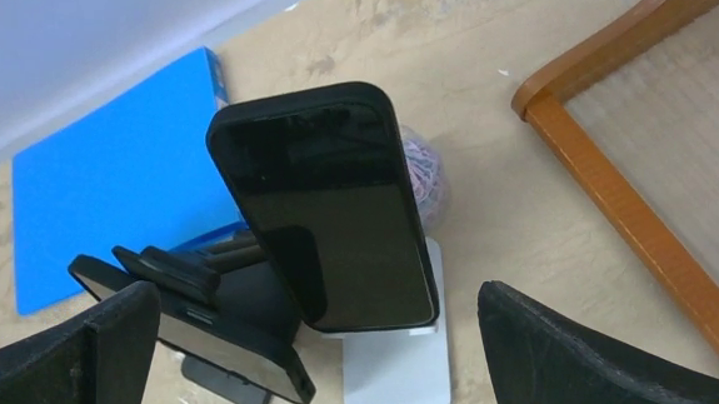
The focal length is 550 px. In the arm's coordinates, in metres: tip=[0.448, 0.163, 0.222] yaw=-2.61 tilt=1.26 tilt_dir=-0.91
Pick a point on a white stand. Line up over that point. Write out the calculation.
White stand: at (397, 360)
Where the gripper would land: (441, 366)
Error right in the picture ≈ -0.027 m
Error up in the picture ≈ 0.004 m
Picture right, in the arm's axes = (cos(yaw), sin(yaw)) = (cos(-2.61), sin(-2.61)) = (-0.862, -0.507)
Picture up, in the arm's axes = (-sin(yaw), cos(yaw)) = (0.507, -0.862)
Move = error right × picture right + error up × picture up = -0.027 × (-0.862, -0.507) + 0.004 × (0.507, -0.862) = (0.025, 0.010) m
Goal = tip + move = (0.448, 0.163) + (0.025, 0.010) = (0.473, 0.173) m
Distance to move = √(0.025² + 0.010²) = 0.027 m
Lined up before the move (within 0.02 m)? 0.027 ≥ 0.02, so no
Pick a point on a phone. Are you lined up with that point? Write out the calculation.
Phone: at (304, 146)
Where the gripper would land: (441, 366)
Error right in the picture ≈ -0.020 m
Error up in the picture ≈ 0.067 m
Picture right, in the arm's axes = (cos(yaw), sin(yaw)) = (cos(-2.61), sin(-2.61)) = (-0.862, -0.507)
Picture up, in the arm's axes = (-sin(yaw), cos(yaw)) = (0.507, -0.862)
Move = error right × picture right + error up × picture up = -0.020 × (-0.862, -0.507) + 0.067 × (0.507, -0.862) = (0.051, -0.048) m
Goal = tip + move = (0.448, 0.163) + (0.051, -0.048) = (0.499, 0.115) m
Distance to move = √(0.051² + (-0.048)²) = 0.070 m
Lined up (within 0.02 m)? 0.070 ≥ 0.02, so no
